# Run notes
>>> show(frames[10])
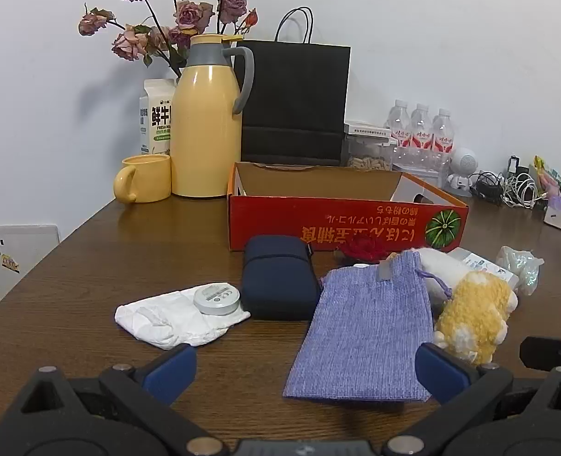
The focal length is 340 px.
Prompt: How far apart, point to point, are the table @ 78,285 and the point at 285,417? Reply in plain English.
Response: The estimated distance from the point at 285,417 to the table @ 78,285 is 26.8cm.

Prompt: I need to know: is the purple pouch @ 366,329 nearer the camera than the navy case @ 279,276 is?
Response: Yes.

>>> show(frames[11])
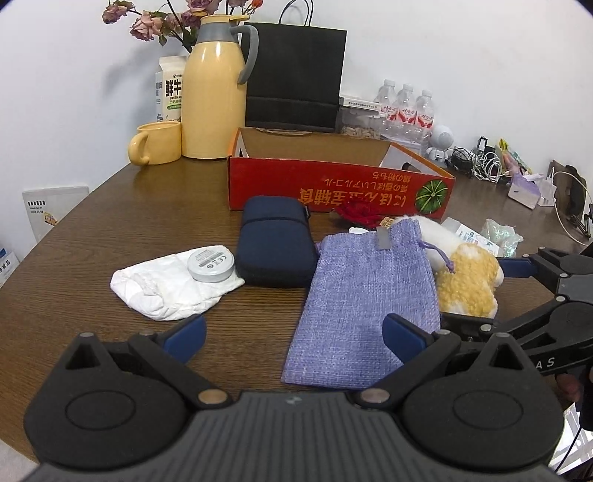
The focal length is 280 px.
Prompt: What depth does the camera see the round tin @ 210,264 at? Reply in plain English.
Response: The photo places the round tin @ 210,264 at a depth of 22.1cm.

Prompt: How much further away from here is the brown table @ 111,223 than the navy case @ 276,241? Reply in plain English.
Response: Along the optical axis, the brown table @ 111,223 lies beyond the navy case @ 276,241 by 5.1cm.

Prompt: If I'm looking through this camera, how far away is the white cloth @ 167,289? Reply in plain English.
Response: The distance from the camera to the white cloth @ 167,289 is 20.2cm.

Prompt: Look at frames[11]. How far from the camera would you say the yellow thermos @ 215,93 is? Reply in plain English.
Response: The depth of the yellow thermos @ 215,93 is 45.5cm.

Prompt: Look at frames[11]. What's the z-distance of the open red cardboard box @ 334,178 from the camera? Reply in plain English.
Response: The photo places the open red cardboard box @ 334,178 at a depth of 33.5cm.

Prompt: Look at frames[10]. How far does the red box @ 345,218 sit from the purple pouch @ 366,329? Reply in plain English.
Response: The Euclidean distance from the purple pouch @ 366,329 to the red box @ 345,218 measures 19.8cm.

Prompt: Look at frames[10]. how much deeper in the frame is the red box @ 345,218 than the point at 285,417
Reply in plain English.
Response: Relative to the point at 285,417, the red box @ 345,218 is further back by 22.4cm.

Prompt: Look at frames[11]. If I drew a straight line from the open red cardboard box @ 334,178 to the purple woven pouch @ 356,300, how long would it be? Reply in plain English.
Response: distance from the open red cardboard box @ 334,178 to the purple woven pouch @ 356,300 is roughly 19.0cm

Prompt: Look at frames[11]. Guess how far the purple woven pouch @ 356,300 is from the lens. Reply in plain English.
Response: Looking through the camera, the purple woven pouch @ 356,300 is about 19.0cm away.

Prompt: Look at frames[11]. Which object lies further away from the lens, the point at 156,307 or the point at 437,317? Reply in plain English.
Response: Checking the point at 156,307 against the point at 437,317, the farther from the camera turns out to be the point at 156,307.

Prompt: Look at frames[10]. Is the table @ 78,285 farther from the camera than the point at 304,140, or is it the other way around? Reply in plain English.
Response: Out of the table @ 78,285 and the point at 304,140, the one further from the camera is the point at 304,140.

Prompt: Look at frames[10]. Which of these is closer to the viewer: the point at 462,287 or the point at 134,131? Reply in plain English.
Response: Between the point at 462,287 and the point at 134,131, the one closer to the camera is the point at 462,287.

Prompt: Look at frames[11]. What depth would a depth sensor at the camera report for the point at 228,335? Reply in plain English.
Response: In camera coordinates, the point at 228,335 has a depth of 18.6cm.

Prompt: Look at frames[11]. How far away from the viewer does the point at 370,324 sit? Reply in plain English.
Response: From where the picture was taken, the point at 370,324 is about 17.1cm away.

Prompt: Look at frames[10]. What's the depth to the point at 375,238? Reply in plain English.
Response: Relative to the camera, the point at 375,238 sits at a depth of 43.0cm.

